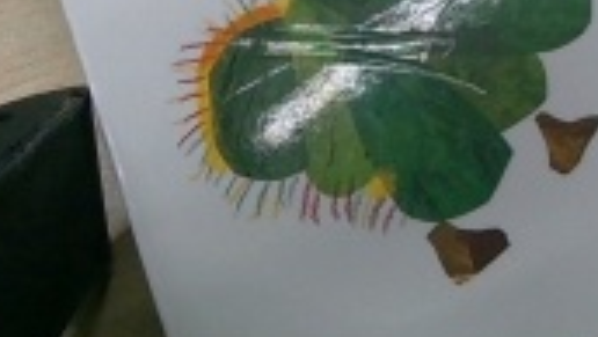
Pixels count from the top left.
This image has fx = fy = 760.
**Question:** Please tell me the depth of pixel (495, 133) as seen from the camera. Use cm. Round it. Just the number.
**Answer:** 7

**Question:** Depth to pixel (411, 116), please. Use cm. Round it. Just the number.
**Answer:** 8

**Question:** Is pixel (252, 50) less than 4 centimeters from the camera? Reply YES or NO.
**Answer:** NO

**Question:** Estimate the camera's range to pixel (512, 140). Use cm. Round it. Just the number.
**Answer:** 7

**Question:** Pixel (304, 5) is how far from the camera? Use cm. Round it. Just the number.
**Answer:** 8

